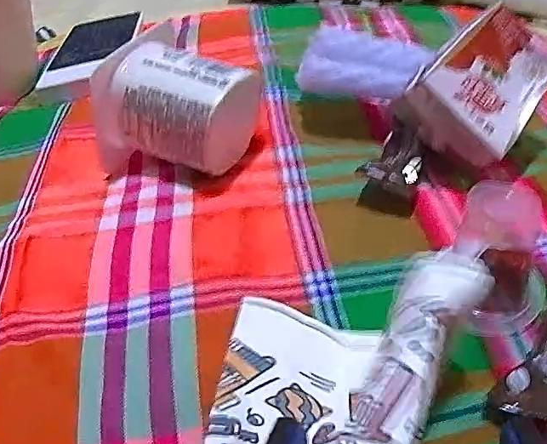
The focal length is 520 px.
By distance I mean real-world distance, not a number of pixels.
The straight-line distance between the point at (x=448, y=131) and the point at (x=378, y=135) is 5.4 centimetres.
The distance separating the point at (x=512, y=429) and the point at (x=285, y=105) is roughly 22.8 centimetres.
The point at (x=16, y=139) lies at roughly 29.3 centimetres from the camera.
